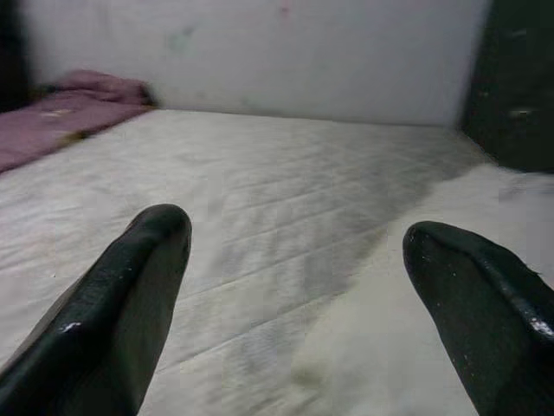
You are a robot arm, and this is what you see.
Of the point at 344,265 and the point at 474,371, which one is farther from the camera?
the point at 344,265
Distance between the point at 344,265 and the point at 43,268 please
47.9 cm
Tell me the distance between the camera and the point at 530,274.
6.7 cm
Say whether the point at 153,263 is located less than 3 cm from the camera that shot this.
no
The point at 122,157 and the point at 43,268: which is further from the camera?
the point at 122,157
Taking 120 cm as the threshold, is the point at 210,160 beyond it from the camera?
no
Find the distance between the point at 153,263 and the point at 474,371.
7.1 cm
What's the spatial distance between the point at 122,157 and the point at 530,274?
104.2 cm
